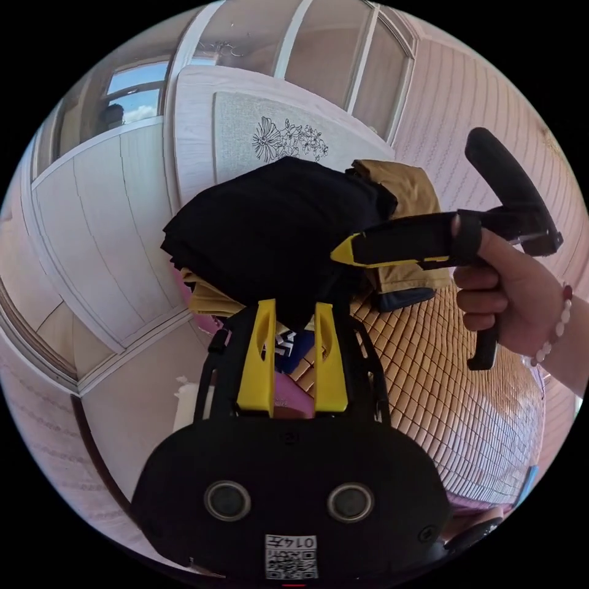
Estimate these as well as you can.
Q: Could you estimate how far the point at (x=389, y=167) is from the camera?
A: The depth is 33 centimeters.
